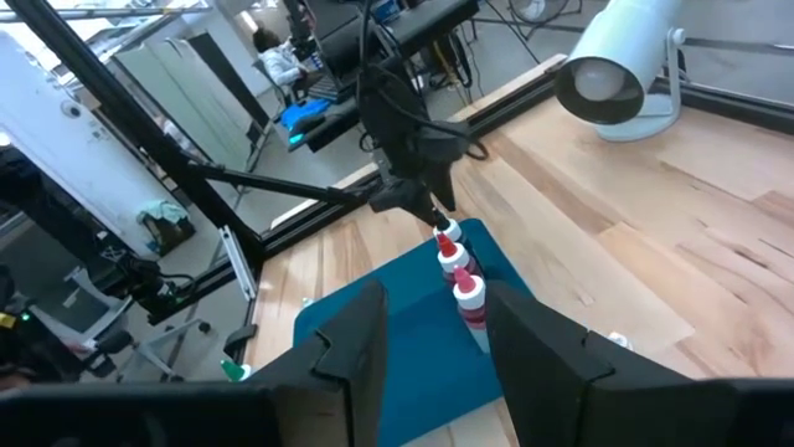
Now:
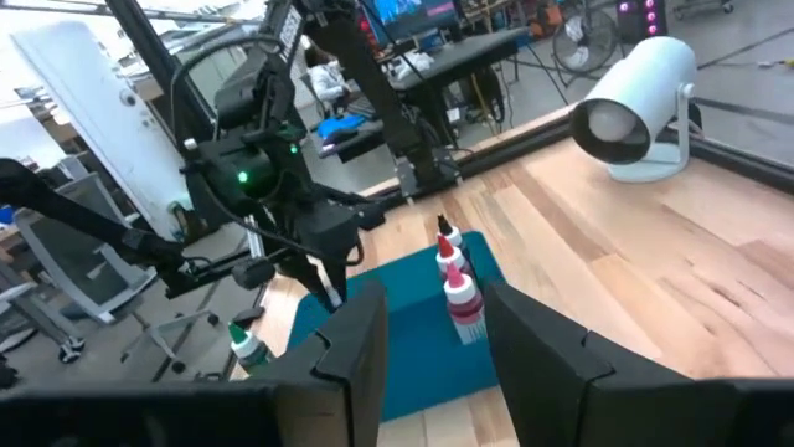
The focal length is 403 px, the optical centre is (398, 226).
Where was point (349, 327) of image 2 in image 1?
on the gripper
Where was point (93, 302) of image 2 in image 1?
[74, 330]
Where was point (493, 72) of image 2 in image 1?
[453, 34]
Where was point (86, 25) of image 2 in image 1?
[8, 34]
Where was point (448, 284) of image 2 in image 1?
[458, 289]
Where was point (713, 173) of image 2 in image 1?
[709, 121]
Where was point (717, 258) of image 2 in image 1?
[732, 216]
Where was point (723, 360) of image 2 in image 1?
[762, 331]
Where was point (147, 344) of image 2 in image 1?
[139, 363]
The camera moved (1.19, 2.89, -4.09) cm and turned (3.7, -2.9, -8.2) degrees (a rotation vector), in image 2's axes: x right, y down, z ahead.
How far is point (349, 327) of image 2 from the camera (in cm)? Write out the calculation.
Match in image 1: it moves with the camera, so can't triangulate
Estimated depth ≈ 7.7 cm
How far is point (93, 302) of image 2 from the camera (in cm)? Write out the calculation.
Match in image 1: (74, 330)
Lens distortion: small
With the camera's turn undone = (74, 330) rotated by (-3.7, 2.9, 8.2) degrees = (89, 308)
Disparity in y = 308 - 302 = 6 px, too small to triangulate
Estimated depth ≈ 205.8 cm
